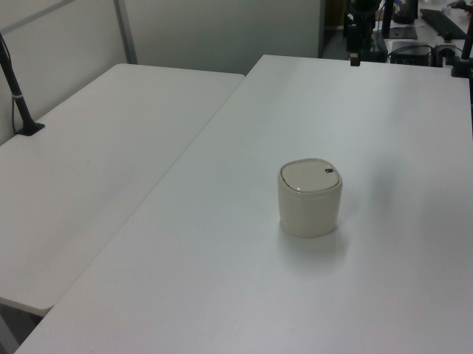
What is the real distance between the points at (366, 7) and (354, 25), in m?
0.04
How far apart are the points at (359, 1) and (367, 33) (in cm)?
13.1
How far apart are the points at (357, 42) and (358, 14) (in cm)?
6.1
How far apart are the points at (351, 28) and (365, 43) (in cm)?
13.7
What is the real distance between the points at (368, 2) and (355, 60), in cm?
12.7
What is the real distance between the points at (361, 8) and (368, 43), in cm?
13.8
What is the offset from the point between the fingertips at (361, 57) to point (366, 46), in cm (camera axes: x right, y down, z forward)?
2.1, -3.3, 2.2
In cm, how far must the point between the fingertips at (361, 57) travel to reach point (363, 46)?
4.5
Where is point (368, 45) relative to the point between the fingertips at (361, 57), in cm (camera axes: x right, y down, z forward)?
2.3, -3.6, 1.8
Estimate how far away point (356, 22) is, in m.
1.00
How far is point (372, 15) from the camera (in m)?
1.07
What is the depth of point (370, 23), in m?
1.04
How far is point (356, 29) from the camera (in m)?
0.98
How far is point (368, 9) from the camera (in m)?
0.98
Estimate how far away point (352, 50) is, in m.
1.01
